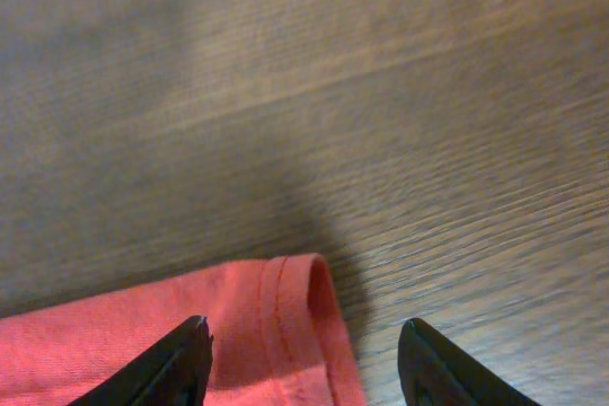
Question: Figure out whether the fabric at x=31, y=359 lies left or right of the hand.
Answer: Left.

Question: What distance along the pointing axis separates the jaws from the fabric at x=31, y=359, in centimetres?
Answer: ~0.6 centimetres.

